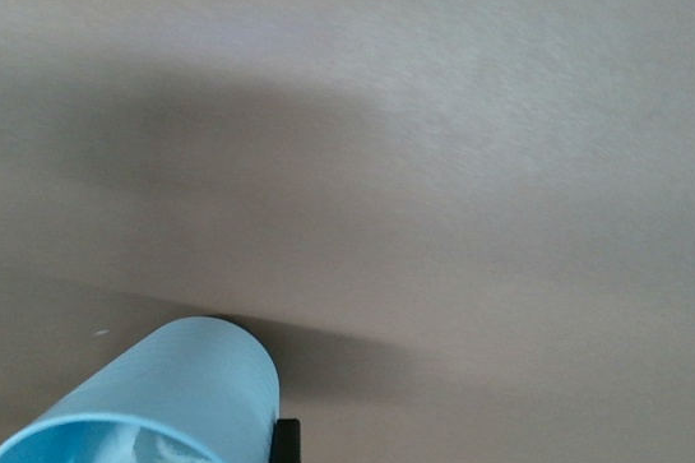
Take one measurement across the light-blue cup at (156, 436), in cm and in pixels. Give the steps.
Actual span ≈ 6.9 cm
Opposite edges: (2, 444), (272, 431)
Apparent span = √((272 - 2)² + (444 - 431)²) = 270 px
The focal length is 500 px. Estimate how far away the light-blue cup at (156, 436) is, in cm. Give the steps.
Distance from the camera = focal length × actual span / apparent span = 500 × 6.9 / 270 = 12.8 cm
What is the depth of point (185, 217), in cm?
17.8
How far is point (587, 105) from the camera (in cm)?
16.2
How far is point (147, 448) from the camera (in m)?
0.169
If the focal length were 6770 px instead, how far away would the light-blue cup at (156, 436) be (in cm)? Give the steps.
Distance from the camera = focal length × actual span / apparent span = 6770 × 6.9 / 270 = 173.0 cm
